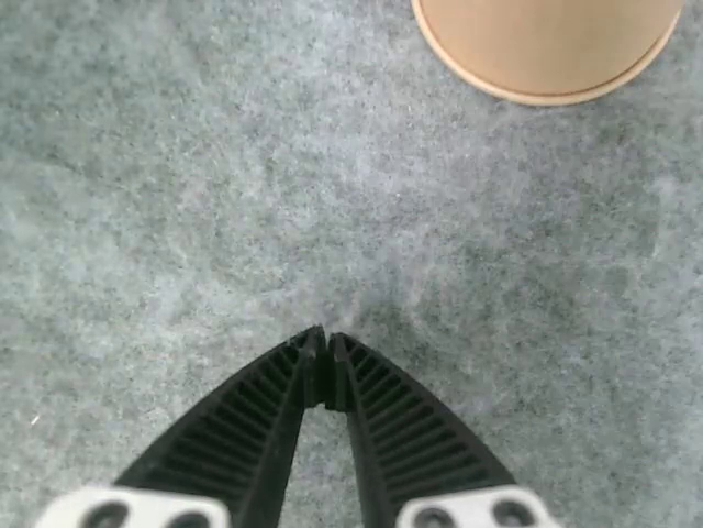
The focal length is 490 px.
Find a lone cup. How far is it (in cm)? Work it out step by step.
Location: (549, 45)
Edges: (435, 52), (658, 52)
Size in the image = 658 − 435 = 223 px
Physical size ≈ 6.1 cm
Distance = focal length × physical size ÷ size in the image = 490 × 6.1 ÷ 223 = 13.4 cm
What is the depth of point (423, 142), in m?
0.141
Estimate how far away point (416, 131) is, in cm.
14.1
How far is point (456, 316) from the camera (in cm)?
13.6
